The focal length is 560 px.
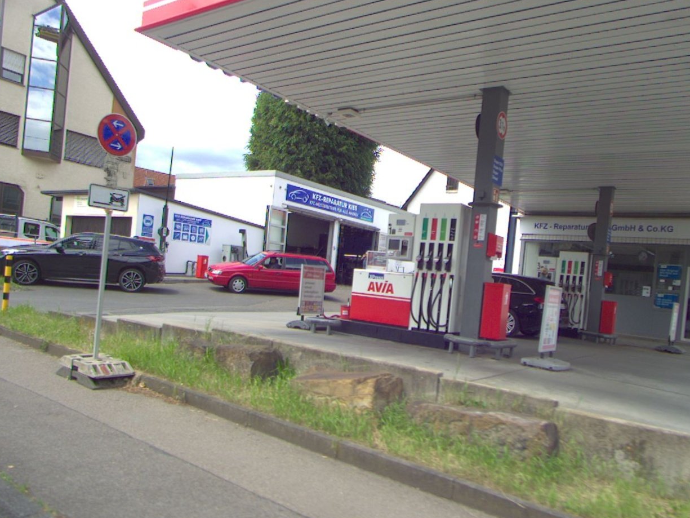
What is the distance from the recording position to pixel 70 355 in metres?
6.78

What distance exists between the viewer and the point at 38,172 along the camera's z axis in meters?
28.1

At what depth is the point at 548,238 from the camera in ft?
61.4

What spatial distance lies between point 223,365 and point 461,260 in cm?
432

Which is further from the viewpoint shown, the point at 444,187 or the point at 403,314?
the point at 444,187

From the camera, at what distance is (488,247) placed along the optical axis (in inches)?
326

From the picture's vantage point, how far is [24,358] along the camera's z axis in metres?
6.72

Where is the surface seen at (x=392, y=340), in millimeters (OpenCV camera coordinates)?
(792, 1282, 8920)

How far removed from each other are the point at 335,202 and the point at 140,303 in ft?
49.5

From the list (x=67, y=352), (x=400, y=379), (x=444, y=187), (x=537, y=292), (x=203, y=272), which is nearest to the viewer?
(x=400, y=379)

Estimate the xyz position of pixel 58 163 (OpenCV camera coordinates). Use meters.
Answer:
(-14.10, -4.48, 28.81)

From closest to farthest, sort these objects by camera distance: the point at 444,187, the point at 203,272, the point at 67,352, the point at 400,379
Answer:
the point at 400,379 → the point at 67,352 → the point at 203,272 → the point at 444,187

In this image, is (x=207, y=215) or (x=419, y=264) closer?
(x=419, y=264)

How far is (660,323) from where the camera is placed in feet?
53.5

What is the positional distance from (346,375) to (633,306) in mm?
14876

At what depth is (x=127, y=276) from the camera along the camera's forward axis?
53.2 feet

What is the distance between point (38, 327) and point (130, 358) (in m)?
2.52

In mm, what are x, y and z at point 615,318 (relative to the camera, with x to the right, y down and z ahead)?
(6921, 1446, 13709)

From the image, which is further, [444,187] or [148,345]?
[444,187]

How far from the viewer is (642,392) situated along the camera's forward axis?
639 cm

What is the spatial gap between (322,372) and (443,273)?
3936 mm

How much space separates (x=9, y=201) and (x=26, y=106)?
14.3ft

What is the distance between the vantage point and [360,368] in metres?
5.14
